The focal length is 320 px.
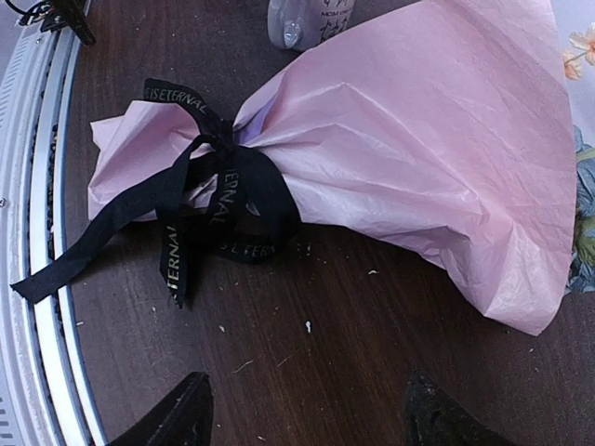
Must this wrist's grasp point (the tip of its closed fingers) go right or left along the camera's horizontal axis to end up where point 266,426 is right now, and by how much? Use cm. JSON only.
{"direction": "left", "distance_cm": 2.8}

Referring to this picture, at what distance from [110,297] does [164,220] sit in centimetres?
8.2

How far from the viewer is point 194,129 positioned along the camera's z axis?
22.6 cm

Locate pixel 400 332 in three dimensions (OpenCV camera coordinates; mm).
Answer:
(79, 89, 235)

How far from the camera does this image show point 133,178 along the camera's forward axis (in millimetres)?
215

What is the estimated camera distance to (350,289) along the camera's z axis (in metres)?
0.243

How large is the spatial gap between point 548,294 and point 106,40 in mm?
548

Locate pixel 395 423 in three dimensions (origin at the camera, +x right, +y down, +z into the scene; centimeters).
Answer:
(7.4, 15.9, 20.6)

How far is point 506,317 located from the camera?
0.199 metres

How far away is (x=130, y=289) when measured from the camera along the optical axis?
217 mm

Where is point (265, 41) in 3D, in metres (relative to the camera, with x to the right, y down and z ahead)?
(-0.044, -0.217, 0.337)

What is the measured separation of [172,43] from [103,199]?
0.230 metres

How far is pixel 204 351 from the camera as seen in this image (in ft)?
0.689

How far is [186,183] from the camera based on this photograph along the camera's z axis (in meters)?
0.208

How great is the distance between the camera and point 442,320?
24.3cm

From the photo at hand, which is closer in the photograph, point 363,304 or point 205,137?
point 205,137

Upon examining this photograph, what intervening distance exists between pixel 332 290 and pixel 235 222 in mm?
90

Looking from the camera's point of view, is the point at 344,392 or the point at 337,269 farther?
the point at 337,269

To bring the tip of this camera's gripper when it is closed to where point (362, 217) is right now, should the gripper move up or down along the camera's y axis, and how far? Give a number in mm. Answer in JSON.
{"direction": "up", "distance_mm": 57}

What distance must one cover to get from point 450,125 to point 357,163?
0.076 m

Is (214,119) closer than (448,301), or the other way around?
(214,119)

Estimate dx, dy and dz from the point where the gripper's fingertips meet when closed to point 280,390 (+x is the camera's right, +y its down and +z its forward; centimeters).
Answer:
(-1.8, 6.9, 11.5)

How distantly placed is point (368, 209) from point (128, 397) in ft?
0.726

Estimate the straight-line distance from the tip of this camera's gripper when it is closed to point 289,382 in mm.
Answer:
135

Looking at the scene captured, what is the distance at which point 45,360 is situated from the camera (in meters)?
0.181
